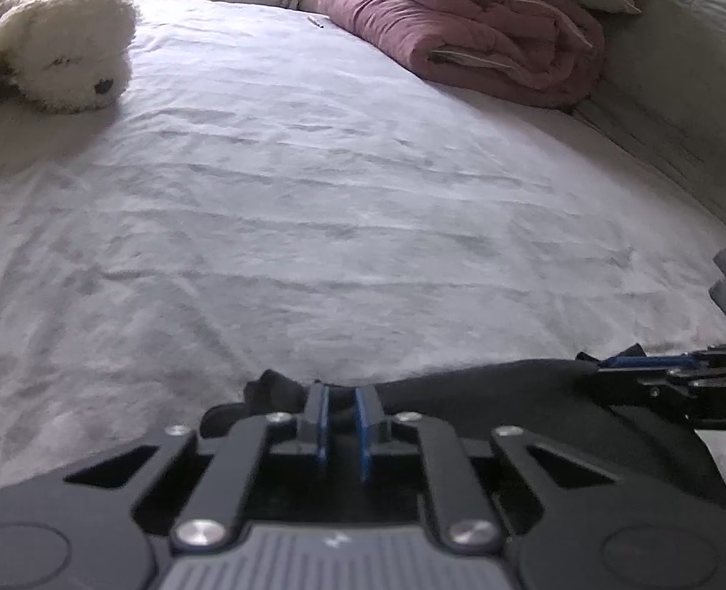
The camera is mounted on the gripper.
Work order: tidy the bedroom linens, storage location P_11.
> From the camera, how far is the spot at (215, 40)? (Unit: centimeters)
64.8 cm from the camera.
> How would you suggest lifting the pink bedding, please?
Support it underneath, keeping it rolled.
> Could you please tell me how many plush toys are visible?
There is one plush toy.
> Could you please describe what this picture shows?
A gripper is held near some dark fabric on a bed with a pale, wrinkled sheet, with a few soft items further back.
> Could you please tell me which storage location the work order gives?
The storage location is P_11.
